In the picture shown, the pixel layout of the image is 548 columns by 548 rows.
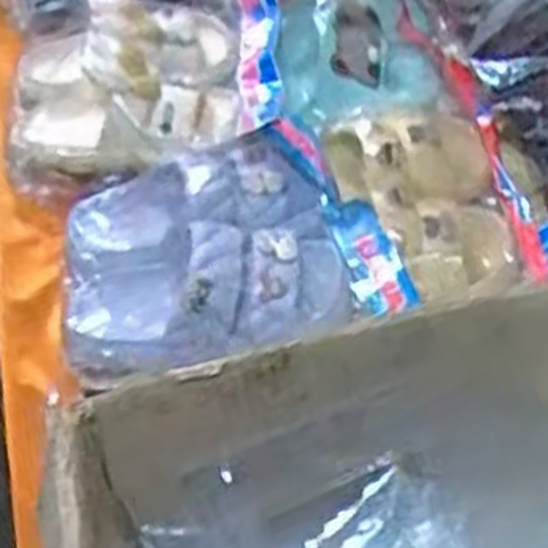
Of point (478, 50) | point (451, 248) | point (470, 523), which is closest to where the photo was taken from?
point (470, 523)

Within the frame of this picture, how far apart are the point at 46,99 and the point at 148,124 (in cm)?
12.8

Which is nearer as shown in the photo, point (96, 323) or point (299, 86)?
point (96, 323)

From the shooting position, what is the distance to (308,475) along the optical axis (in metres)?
0.603

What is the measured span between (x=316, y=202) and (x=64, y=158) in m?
0.255

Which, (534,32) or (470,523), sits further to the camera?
(534,32)

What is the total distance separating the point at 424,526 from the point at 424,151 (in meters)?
0.385

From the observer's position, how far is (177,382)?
525mm

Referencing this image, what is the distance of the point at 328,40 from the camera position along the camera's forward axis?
99.4 cm

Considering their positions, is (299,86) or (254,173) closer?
(254,173)

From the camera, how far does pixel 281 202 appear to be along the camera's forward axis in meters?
0.888

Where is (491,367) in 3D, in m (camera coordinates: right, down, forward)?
(0.121, 0.051, 0.584)

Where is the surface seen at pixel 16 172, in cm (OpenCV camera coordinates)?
(-24.6, -9.7, 97.1)

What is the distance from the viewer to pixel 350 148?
3.011 feet

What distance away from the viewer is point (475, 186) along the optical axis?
933mm

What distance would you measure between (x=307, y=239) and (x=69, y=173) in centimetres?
24.6

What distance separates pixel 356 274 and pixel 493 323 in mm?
325

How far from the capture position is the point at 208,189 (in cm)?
88.5

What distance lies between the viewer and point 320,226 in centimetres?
90.6

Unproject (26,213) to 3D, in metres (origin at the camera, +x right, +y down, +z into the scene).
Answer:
(-0.234, -0.057, 0.963)

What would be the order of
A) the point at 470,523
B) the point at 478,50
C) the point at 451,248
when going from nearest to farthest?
the point at 470,523 < the point at 451,248 < the point at 478,50

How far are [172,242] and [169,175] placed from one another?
0.088 m

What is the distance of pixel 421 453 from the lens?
618mm
